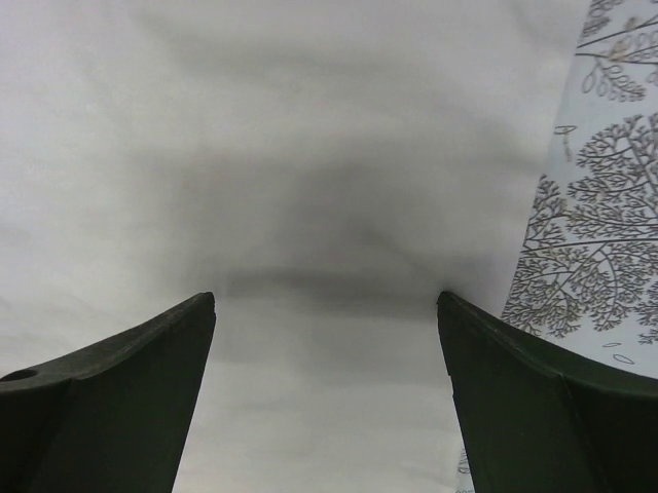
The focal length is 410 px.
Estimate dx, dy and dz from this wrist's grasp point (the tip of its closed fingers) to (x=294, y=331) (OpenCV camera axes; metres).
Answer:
(-0.013, 0.014, 0.017)

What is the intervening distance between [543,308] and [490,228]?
0.041 metres

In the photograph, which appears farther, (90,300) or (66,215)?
(90,300)

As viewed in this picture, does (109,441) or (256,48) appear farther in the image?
(256,48)

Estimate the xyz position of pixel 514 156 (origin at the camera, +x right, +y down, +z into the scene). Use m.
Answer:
(0.055, -0.028, 0.119)

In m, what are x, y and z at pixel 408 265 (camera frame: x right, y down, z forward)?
(0.028, 0.005, 0.143)

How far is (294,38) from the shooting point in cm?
10.8

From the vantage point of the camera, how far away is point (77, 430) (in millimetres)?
69

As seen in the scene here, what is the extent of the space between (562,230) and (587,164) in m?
0.022

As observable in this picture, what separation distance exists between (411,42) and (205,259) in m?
0.101

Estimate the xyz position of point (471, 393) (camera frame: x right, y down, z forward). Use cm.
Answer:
(4.0, 4.1, 11.4)

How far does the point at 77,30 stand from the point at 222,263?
8.4 centimetres

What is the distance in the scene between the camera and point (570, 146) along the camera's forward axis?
0.382 feet

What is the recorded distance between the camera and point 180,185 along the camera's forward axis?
0.136 metres

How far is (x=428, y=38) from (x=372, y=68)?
0.016 metres

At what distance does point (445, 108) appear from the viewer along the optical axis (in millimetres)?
113

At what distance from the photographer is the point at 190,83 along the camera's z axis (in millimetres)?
118

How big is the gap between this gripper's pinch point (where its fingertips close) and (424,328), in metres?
0.041

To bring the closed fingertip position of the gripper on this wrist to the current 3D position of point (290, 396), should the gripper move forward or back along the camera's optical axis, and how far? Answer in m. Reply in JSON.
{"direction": "forward", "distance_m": 0.040}

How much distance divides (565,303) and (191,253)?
0.139 meters

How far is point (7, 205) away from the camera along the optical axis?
15.0cm

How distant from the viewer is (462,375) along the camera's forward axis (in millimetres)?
122

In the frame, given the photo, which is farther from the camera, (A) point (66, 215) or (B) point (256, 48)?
(A) point (66, 215)

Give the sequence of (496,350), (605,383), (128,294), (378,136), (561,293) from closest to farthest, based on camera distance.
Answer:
(605,383)
(496,350)
(378,136)
(561,293)
(128,294)

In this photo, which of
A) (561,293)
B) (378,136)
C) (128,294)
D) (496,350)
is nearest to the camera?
(496,350)

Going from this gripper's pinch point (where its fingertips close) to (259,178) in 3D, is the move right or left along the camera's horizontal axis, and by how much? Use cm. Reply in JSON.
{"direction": "left", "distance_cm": 2.1}

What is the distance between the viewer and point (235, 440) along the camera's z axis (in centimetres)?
21.4
